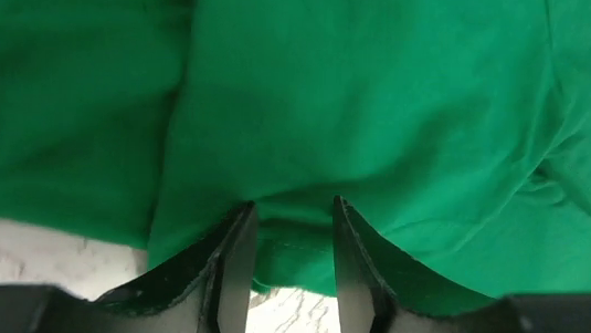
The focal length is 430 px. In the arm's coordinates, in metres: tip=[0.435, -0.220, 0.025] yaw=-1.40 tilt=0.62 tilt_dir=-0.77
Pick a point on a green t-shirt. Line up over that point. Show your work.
Green t-shirt: pixel (159, 59)
Spot straight below the gripper: (283, 205)
Offset right in the image ~ -0.035 m
Offset up in the image ~ 0.058 m
Image right, in the arm's axes = (cos(yaw), sin(yaw)) = (cos(-1.40), sin(-1.40)) = (0.170, -0.985)
Image up, in the arm's axes = (-sin(yaw), cos(yaw)) = (0.985, 0.170)
Move = offset right * image right + offset up * image up = -0.035 * (0.170, -0.985) + 0.058 * (0.985, 0.170) = (0.051, 0.044) m
Goal = tip + move = (0.435, -0.220) + (0.051, 0.044) = (0.486, -0.176) m
Length of the move = sqrt(0.051**2 + 0.044**2) = 0.067 m
Lined up before moving (within 0.02 m)? 0.067 >= 0.02, so no
